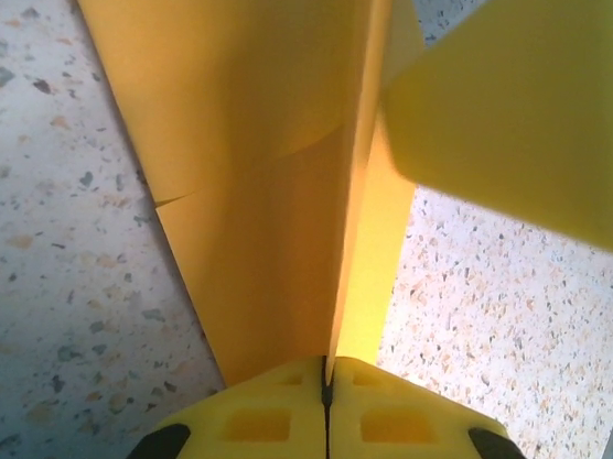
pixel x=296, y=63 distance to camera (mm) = 99
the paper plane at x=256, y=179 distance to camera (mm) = 96
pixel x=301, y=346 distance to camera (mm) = 99
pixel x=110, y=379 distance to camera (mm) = 79
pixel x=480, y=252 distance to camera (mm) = 151
